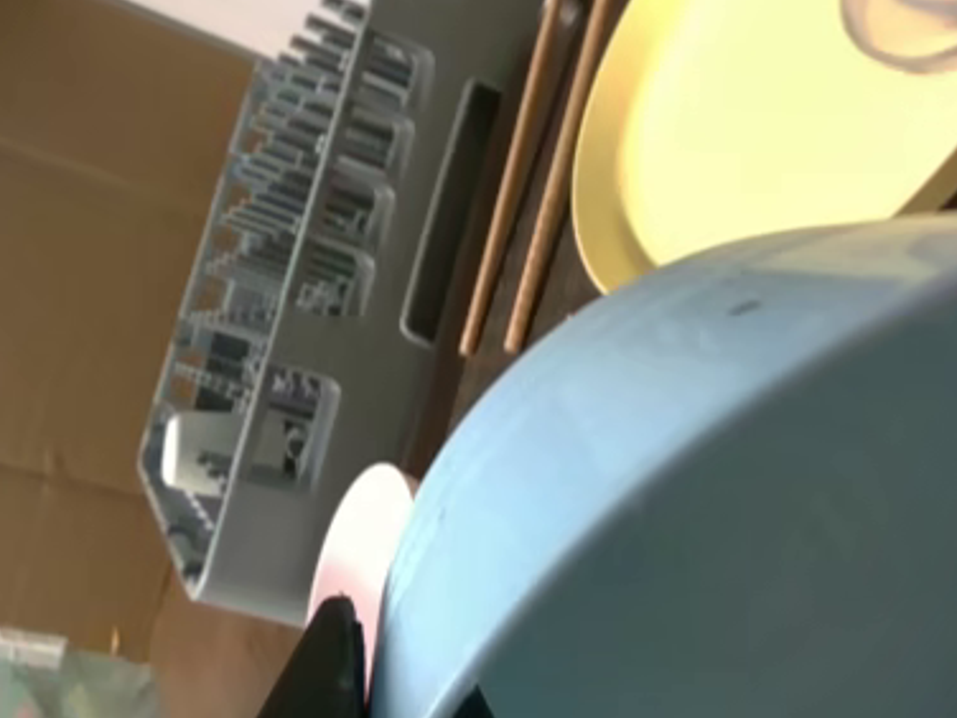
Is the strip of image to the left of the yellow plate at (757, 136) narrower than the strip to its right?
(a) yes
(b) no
b
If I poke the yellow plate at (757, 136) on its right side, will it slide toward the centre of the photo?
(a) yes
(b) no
a
